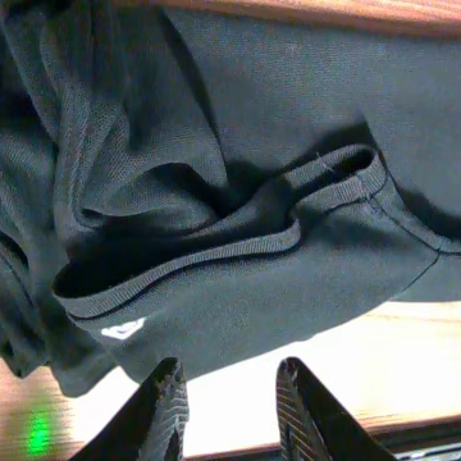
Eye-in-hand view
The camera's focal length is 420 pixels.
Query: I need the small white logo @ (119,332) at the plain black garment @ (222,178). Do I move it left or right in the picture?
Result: right
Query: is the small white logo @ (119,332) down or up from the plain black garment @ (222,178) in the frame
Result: down
